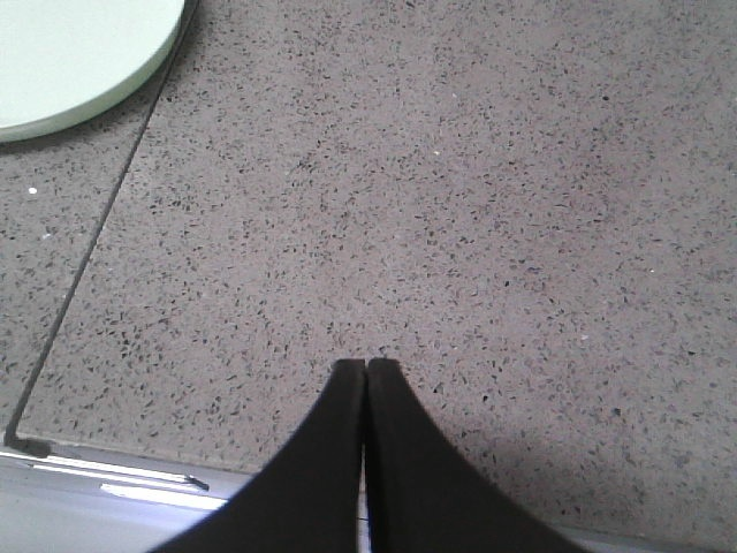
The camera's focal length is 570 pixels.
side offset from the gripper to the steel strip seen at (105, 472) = left: 99 mm
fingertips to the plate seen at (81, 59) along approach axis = 224 mm
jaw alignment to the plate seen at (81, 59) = left: 149 mm / up: 61 mm
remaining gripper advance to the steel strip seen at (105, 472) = 76 mm
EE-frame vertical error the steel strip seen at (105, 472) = down: 85 mm
